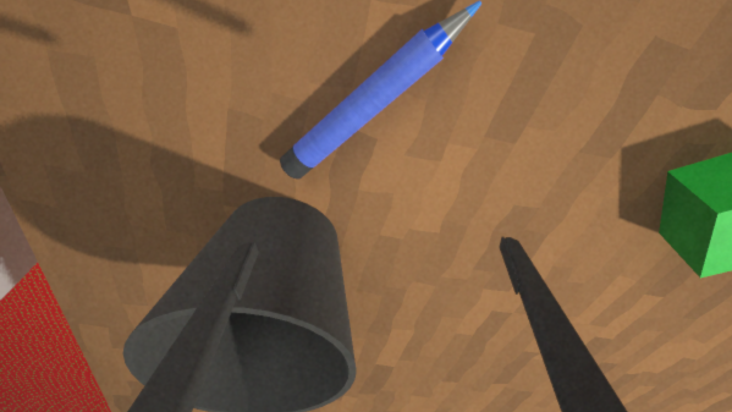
Query: Straight-line distance, gripper fingertips to the marker?
[a] 2.3 cm [b] 11.4 cm [c] 3.9 cm [d] 6.7 cm
Result: [d]
Query: Straight-line distance, gripper fingertips to the block?
[a] 32.8 cm [b] 16.2 cm [c] 8.0 cm
Result: [b]
Query: Straight-line distance, gripper fingertips to the cup?
[a] 12.8 cm [b] 7.2 cm
Result: [a]
Query: Straight-line distance, gripper fingertips to the spot at pixel [488, 210]?
[a] 51.6 cm [b] 24.1 cm [c] 11.3 cm
Result: [c]
Query: Straight-line distance, gripper fingertips to the spot at pixel [490, 171]?
[a] 39.2 cm [b] 19.9 cm [c] 77.3 cm [d] 10.1 cm
Result: [d]
